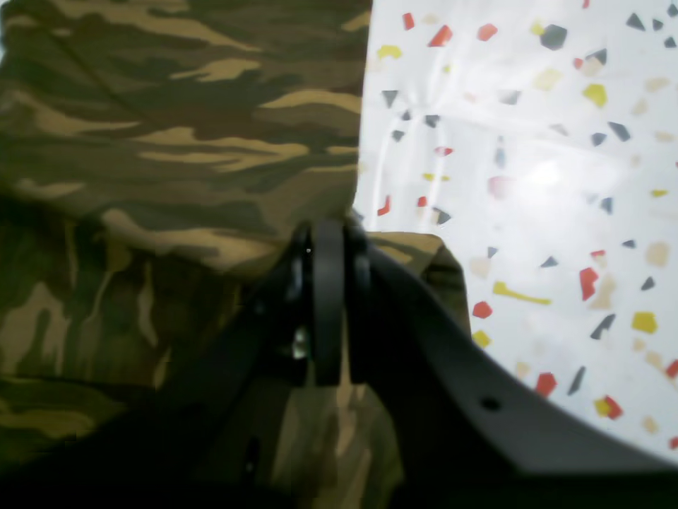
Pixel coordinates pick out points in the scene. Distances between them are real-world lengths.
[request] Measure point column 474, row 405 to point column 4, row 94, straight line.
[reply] 26.3 cm.
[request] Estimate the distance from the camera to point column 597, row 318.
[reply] 19.0 cm.
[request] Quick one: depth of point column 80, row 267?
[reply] 17.6 cm.
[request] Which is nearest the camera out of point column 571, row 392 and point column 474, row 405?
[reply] Point column 474, row 405.
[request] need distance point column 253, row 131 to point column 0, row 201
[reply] 12.3 cm.
